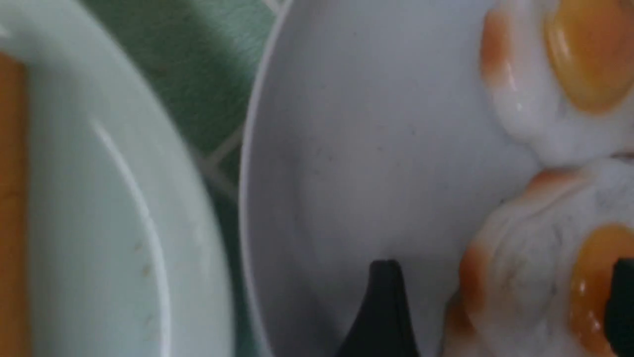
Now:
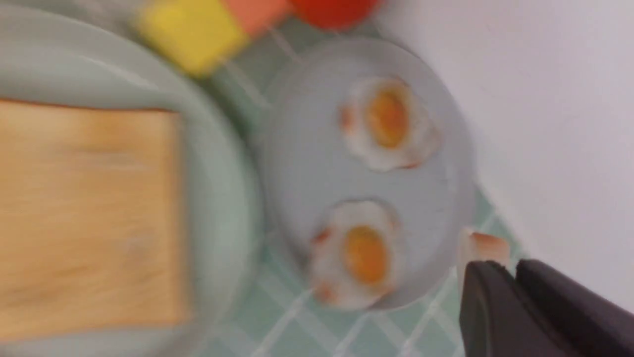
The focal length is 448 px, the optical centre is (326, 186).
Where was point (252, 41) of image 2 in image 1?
out of view
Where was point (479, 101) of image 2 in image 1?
out of view
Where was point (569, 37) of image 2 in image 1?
out of view
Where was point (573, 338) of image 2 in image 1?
on the gripper
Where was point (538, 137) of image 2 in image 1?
out of view
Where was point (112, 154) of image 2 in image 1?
out of view
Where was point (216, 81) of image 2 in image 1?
out of view
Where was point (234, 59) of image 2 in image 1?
out of view
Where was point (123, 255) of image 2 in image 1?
out of view
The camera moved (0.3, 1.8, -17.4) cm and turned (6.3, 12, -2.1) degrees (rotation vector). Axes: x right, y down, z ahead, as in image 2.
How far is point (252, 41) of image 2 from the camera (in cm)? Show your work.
In image 1: out of view, so can't triangulate
Depth: about 27.4 cm
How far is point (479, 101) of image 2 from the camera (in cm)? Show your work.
In image 1: out of view, so can't triangulate
Depth: about 33.0 cm
